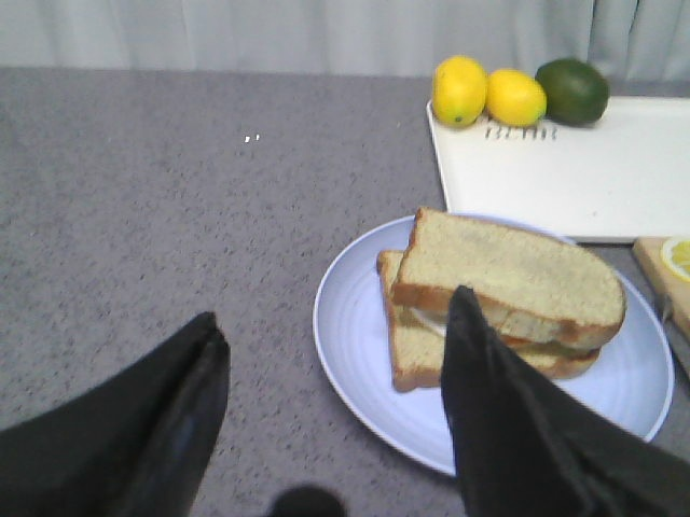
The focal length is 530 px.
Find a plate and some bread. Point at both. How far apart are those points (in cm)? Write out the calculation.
Plate: at (626, 387), depth ≈ 33.5 cm
Bread: at (544, 290), depth ≈ 33.6 cm
Offset across the image ≈ 7.9 cm
Depth offset = 33.6 - 33.5 = 0.1 cm
Distance = √(offset across the image² + depth offset²) = √(7.9² + 0.1²) = 7.9 cm
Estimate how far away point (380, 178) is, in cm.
52.5
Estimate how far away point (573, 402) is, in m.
0.08
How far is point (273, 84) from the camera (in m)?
0.69
